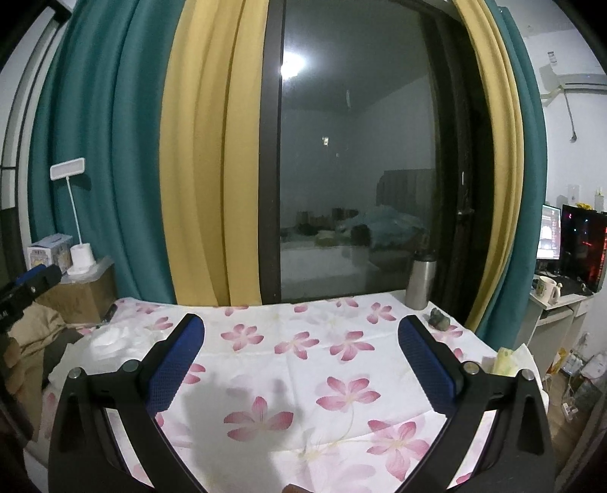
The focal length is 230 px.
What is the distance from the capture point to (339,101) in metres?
0.701

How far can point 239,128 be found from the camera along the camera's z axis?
1.604 feet

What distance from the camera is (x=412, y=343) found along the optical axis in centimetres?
9.0

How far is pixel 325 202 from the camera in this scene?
0.794 meters

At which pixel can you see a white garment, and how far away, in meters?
(110, 339), 0.396 meters

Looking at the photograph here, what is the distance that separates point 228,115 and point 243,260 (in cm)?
37.3

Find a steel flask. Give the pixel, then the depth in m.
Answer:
(419, 280), 0.551 m

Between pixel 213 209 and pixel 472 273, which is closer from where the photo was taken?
pixel 213 209

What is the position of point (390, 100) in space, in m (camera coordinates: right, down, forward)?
(0.384, -0.643, 0.790)

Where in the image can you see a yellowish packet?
(504,360)

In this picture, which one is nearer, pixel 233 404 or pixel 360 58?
pixel 233 404

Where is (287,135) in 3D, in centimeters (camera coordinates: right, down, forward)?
(-3.9, -35.6, 65.5)

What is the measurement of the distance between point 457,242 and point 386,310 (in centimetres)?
51.9

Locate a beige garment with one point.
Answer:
(37, 333)

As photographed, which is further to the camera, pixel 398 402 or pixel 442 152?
pixel 442 152

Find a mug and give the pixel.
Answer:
(546, 288)

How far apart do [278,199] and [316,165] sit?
0.190 m

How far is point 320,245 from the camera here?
83.1 centimetres

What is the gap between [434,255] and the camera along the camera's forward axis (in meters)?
0.541

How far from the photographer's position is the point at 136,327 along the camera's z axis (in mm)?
470

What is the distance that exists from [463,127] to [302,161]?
730mm

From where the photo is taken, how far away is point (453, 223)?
33.20 inches
